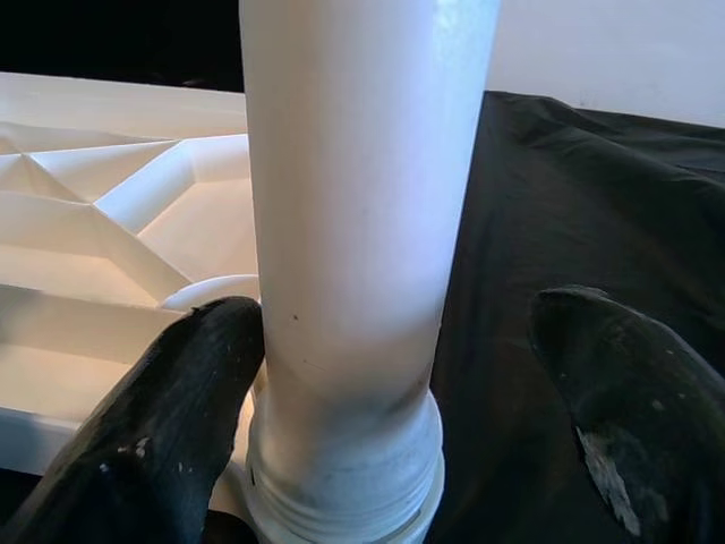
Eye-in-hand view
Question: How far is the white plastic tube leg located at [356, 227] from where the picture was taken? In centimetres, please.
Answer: Approx. 6.8 centimetres.

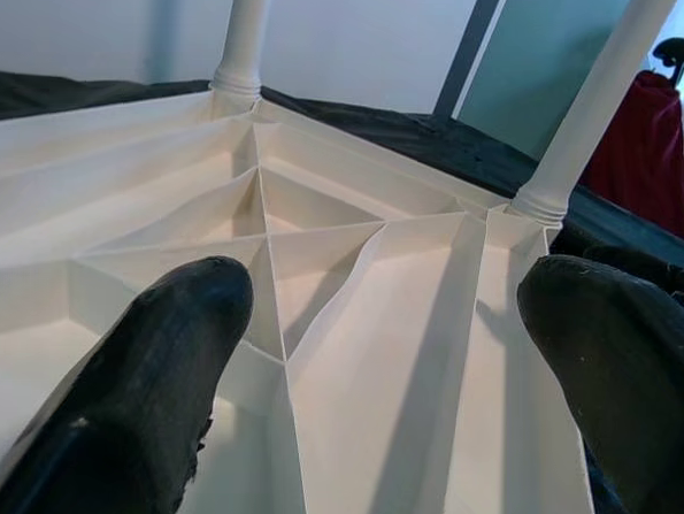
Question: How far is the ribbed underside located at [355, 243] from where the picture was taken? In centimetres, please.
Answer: Approx. 27.8 centimetres.

